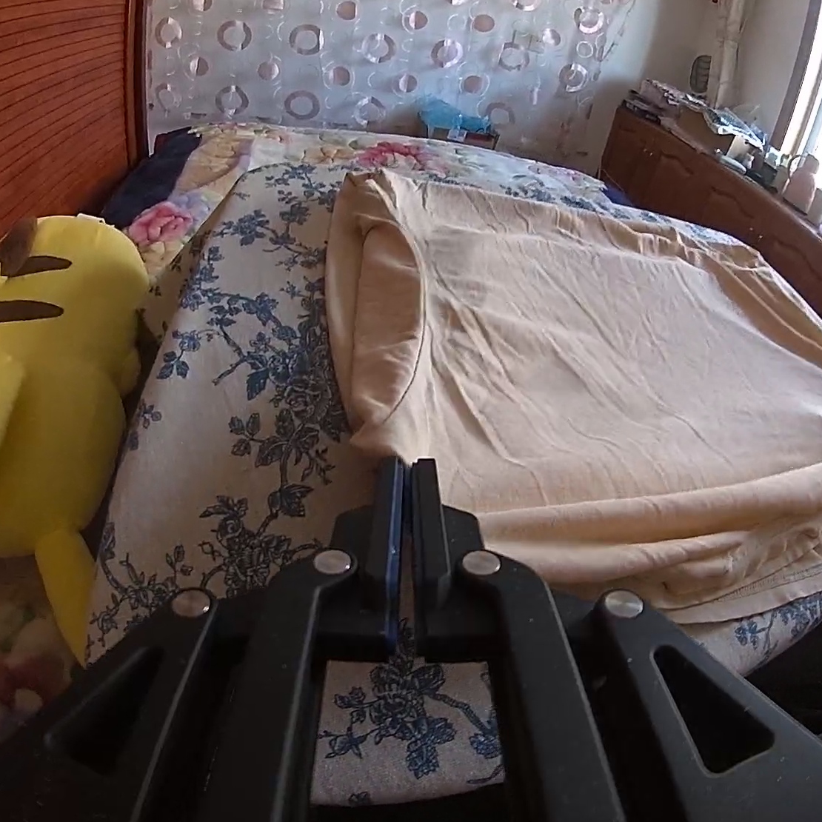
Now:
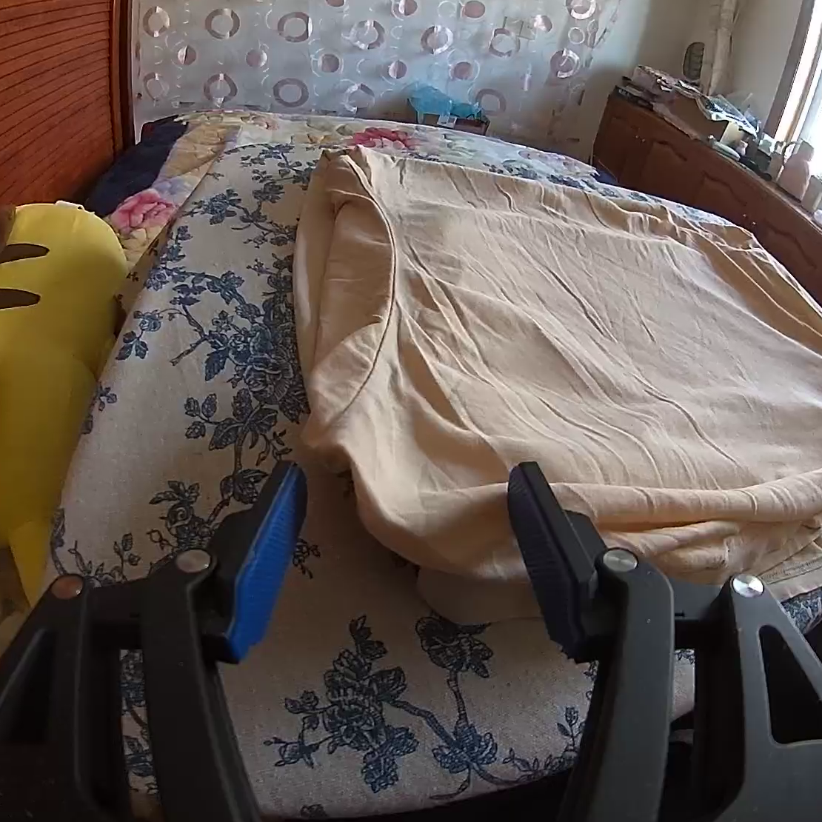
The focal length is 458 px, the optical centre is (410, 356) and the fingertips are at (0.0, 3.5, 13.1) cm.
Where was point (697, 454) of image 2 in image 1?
[705, 466]
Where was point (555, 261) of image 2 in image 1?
[573, 282]
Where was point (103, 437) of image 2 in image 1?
[150, 453]
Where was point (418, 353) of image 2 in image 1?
[448, 373]
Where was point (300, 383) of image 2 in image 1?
[339, 403]
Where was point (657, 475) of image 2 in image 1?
[667, 487]
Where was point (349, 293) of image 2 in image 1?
[382, 316]
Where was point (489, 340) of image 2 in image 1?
[513, 360]
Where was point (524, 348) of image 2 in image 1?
[545, 368]
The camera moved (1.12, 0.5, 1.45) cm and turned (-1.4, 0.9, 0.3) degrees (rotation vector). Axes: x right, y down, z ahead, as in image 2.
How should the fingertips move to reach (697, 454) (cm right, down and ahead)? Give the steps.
In image 1: (705, 466)
Lens distortion: too large to triangulate
Estimated depth ~ 17.5 cm
Right of the camera ~ 13.1 cm
Down from the camera ~ 4.5 cm
From the fingertips = (right, down, depth) - fingertips = (13.1, 4.5, 17.5) - (0.0, 3.5, 13.1) = (13.1, 1.0, 4.4) cm
Between the fingers? no
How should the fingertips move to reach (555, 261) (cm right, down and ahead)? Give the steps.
In image 1: (573, 282)
Lens distortion: too large to triangulate
Estimated depth ~ 27.7 cm
Right of the camera ~ 9.2 cm
Down from the camera ~ -6.1 cm
From the fingertips = (right, down, depth) - fingertips = (9.2, -6.1, 27.7) - (0.0, 3.5, 13.1) = (9.2, -9.6, 14.6) cm
Between the fingers? no
